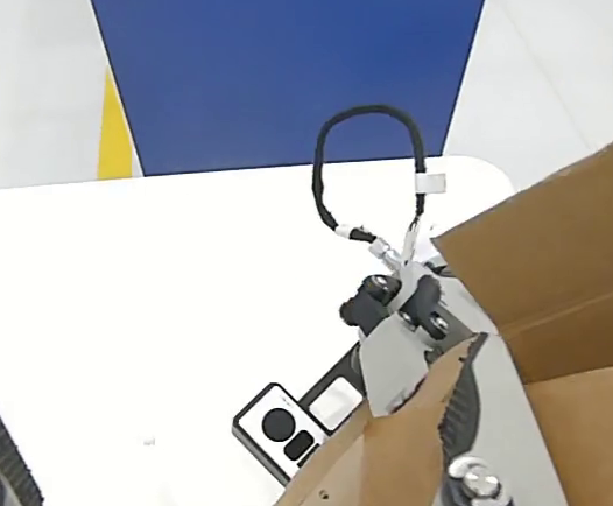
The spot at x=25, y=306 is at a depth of 499 mm.
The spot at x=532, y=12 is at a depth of 2079 mm.
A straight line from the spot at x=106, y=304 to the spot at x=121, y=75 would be 598 mm long.
